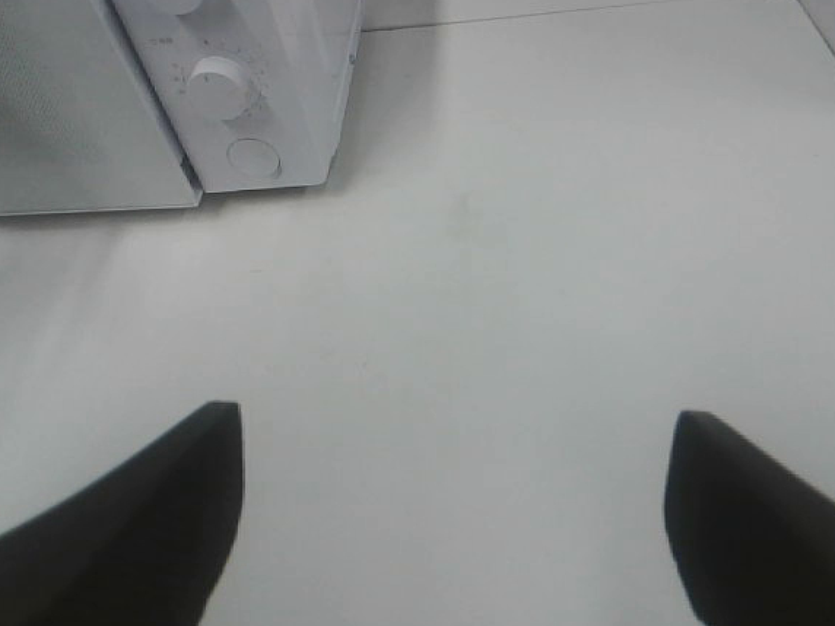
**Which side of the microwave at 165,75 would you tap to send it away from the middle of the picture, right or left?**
Right.

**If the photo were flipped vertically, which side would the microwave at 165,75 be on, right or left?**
Left.

